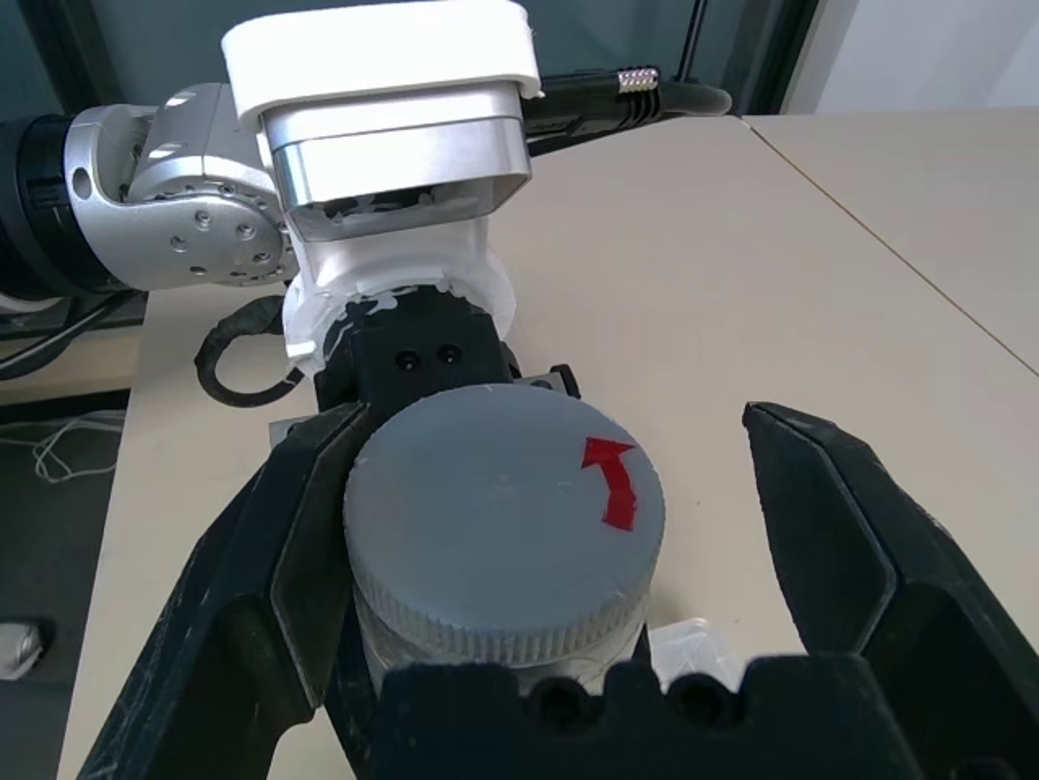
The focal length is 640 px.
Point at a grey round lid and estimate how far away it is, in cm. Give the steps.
Pixel: (504, 511)
Opposite edges: (344, 524), (663, 524)
Span in the image = 663 - 344 = 319 px
Actual span ≈ 4.8 cm
Depth = focal length * actual span / span in the image = 640 * 4.8 / 319 = 9.6 cm
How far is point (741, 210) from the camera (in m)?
0.578
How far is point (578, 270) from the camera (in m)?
0.489
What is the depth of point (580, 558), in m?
0.092
